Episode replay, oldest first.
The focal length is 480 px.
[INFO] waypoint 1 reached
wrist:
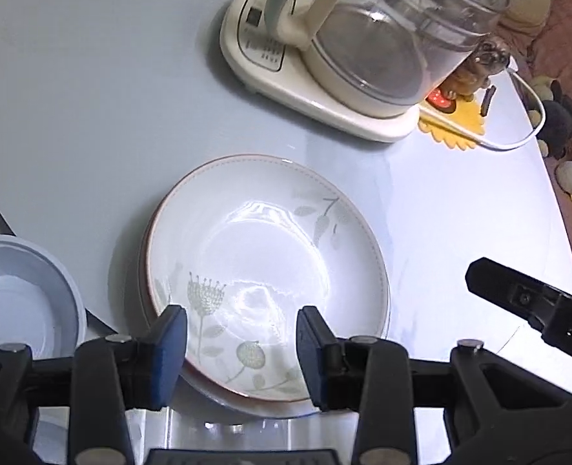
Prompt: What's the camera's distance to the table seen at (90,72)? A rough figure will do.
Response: Roughly 16 inches.

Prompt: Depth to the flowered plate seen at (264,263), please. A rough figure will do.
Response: About 15 inches.

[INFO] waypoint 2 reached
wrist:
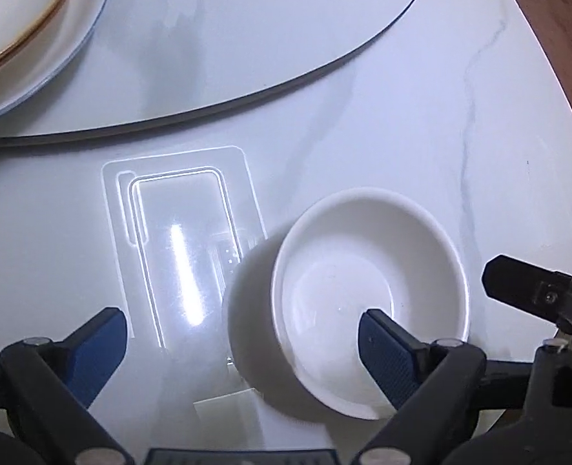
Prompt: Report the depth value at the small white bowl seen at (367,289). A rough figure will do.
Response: Somewhere near 11 inches.

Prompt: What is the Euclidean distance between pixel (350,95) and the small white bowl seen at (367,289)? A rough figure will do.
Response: ~5 inches

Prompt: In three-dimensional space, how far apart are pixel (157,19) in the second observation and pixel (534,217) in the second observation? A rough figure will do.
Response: The distance is about 13 inches.

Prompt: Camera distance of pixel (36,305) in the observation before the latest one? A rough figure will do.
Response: Depth: 13 inches.

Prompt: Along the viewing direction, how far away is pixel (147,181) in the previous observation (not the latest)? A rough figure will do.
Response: Depth: 15 inches.

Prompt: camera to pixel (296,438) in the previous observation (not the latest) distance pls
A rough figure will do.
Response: About 15 inches.

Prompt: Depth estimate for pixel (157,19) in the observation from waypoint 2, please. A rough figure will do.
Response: Its depth is about 10 inches.

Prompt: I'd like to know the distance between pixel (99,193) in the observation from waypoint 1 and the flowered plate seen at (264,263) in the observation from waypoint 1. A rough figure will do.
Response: Approximately 6 inches.

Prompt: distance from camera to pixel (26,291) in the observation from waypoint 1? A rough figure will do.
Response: Approximately 13 inches.

